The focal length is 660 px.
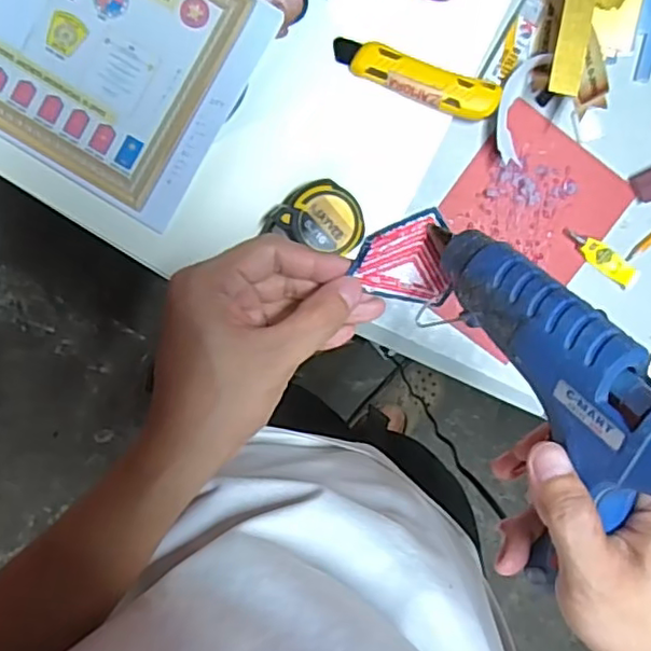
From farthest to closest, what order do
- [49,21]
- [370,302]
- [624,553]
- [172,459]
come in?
[49,21], [370,302], [172,459], [624,553]

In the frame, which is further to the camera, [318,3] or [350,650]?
[318,3]

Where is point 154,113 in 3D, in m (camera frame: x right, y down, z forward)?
(-0.146, -0.181, 0.582)

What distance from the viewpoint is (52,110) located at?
22.96 inches

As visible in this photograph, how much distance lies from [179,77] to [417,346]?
31.3 cm

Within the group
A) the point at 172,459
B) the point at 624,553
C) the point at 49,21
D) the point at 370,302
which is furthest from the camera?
the point at 49,21

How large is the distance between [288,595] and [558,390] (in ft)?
0.543

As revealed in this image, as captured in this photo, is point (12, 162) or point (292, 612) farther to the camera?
point (12, 162)

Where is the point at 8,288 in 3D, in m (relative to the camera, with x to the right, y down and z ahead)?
(-0.621, -0.071, 1.326)

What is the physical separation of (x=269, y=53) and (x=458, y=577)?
44.5 cm

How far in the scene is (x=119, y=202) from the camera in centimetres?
59.0

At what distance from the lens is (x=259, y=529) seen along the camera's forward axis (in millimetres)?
369

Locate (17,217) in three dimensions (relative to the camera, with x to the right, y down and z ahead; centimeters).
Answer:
(-57.8, -20.2, 127.9)

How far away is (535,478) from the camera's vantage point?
27.3 centimetres

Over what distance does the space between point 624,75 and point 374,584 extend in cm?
48.3

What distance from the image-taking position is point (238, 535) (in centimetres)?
36.5

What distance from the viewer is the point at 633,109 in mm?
586

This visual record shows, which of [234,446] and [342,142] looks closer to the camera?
[234,446]

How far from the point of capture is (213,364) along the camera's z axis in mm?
304

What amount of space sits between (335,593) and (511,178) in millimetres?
410

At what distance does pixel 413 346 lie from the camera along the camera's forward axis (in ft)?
2.003

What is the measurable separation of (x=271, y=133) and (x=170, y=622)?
16.40 inches

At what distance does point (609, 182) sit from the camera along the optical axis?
597 millimetres
